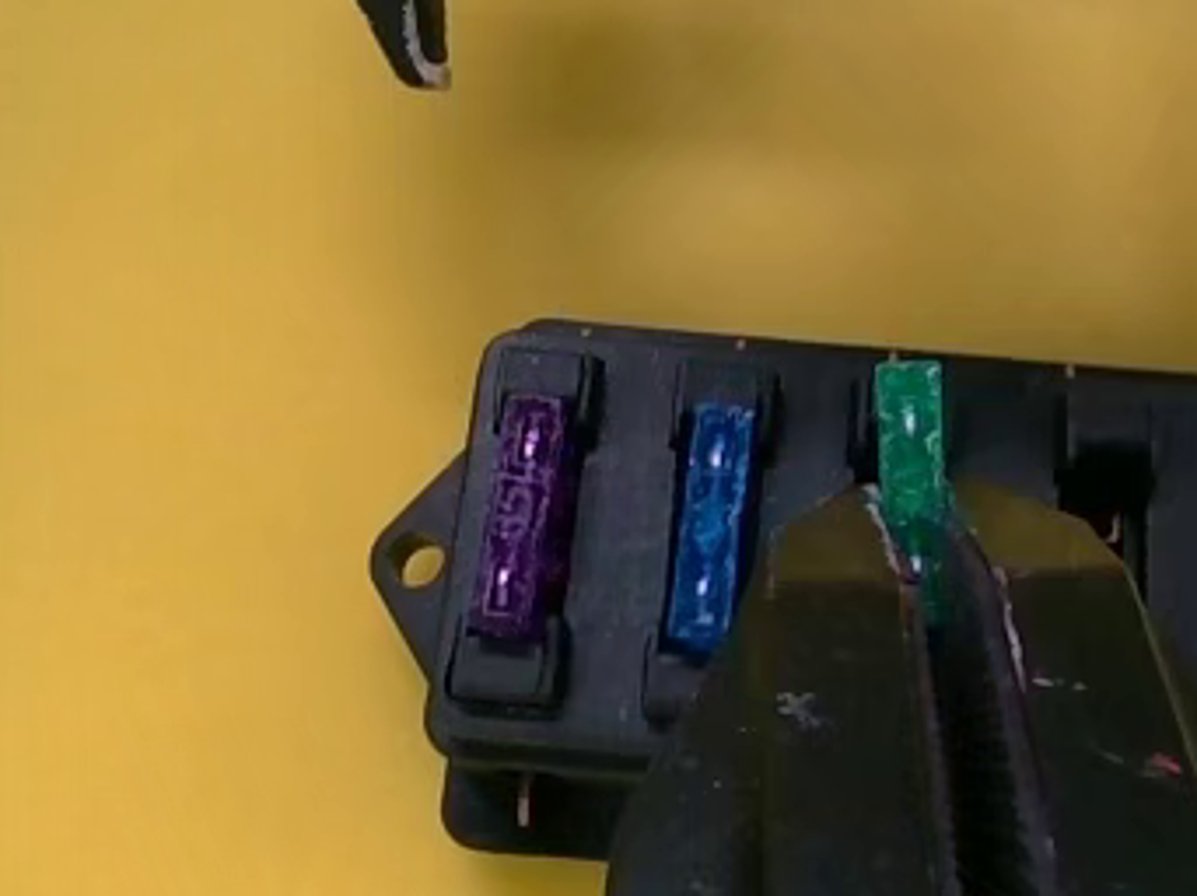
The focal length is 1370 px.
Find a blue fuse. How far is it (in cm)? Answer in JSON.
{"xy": [722, 432], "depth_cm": 11.9}
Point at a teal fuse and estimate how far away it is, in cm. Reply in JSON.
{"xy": [908, 386], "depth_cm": 10.7}
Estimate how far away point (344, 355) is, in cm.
14.6
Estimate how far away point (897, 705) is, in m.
0.068
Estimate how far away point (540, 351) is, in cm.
12.2
